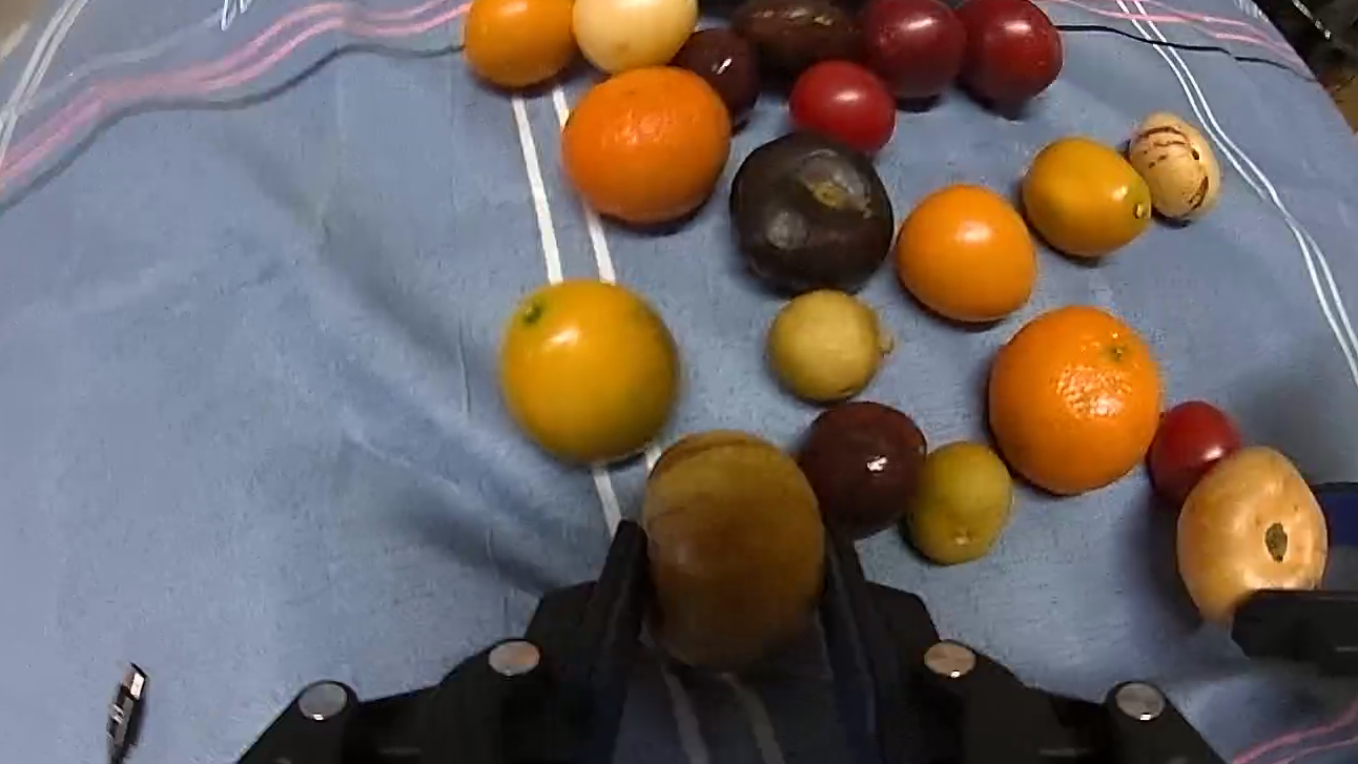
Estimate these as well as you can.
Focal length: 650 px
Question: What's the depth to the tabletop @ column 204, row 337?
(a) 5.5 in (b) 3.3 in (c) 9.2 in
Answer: a

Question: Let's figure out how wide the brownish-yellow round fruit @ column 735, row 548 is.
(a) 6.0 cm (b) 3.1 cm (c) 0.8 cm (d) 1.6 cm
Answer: b

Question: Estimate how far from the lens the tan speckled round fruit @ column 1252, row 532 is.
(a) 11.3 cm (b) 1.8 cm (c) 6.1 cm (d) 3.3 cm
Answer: a

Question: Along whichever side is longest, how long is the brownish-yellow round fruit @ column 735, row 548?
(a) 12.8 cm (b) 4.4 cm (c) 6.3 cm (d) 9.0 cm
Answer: b

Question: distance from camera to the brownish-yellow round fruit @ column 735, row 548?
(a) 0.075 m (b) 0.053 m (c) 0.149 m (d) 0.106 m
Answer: d

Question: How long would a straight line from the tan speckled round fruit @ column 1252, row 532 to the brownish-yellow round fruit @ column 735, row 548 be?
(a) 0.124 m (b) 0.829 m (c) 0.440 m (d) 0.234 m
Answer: a

